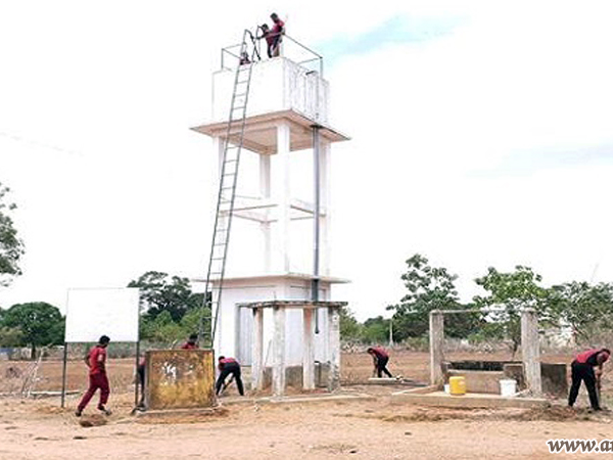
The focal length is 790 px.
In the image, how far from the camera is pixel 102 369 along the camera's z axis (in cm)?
1775

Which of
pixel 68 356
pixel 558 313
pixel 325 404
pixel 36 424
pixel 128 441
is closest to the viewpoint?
pixel 128 441

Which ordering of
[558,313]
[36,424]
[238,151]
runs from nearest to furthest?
1. [36,424]
2. [238,151]
3. [558,313]

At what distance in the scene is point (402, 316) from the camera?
190 feet

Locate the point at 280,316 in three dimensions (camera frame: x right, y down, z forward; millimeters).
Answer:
(-698, 2315, 21117)

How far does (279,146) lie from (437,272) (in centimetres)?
3272

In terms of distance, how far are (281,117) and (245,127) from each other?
4.45ft

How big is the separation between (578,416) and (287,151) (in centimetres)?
1185

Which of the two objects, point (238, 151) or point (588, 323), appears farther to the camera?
point (588, 323)

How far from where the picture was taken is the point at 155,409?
17.1 m

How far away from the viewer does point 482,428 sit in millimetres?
14237

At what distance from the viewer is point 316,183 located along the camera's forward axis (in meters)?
25.3

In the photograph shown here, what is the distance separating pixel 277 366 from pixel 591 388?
7896 millimetres

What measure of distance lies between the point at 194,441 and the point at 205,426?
2.20 m

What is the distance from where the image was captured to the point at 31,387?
2624 cm

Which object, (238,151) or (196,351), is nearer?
(196,351)

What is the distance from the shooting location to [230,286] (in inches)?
969

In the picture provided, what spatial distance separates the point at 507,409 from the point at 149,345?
45.2 meters

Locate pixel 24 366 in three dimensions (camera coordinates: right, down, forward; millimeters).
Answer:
(-15869, 7661, 44365)

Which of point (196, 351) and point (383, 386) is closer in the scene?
point (196, 351)

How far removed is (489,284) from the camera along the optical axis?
32.0 m

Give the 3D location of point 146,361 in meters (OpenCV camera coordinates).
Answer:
(-3.53, 2.90, 17.42)

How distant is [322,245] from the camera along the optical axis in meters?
25.4
